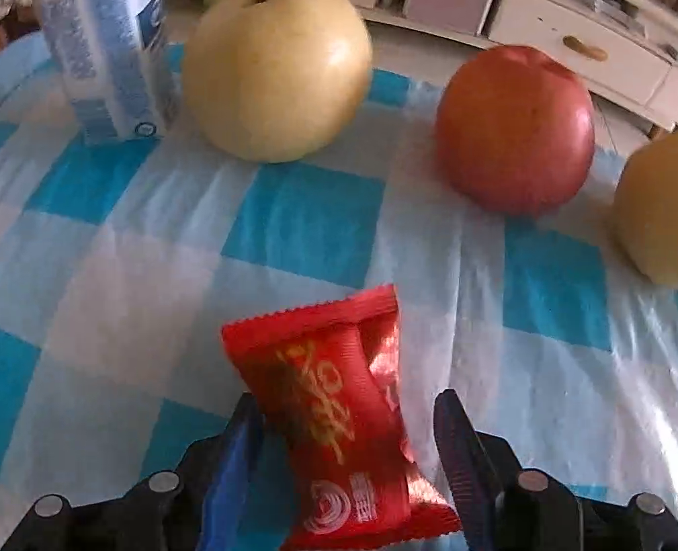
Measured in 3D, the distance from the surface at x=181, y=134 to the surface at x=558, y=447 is 20.9 cm.
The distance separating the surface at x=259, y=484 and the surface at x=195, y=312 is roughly 6.2 cm.
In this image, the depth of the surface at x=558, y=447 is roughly 12.3 cm.
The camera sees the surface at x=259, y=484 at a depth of 11.1 cm.
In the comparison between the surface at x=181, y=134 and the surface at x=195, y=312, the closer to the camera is the surface at x=195, y=312.
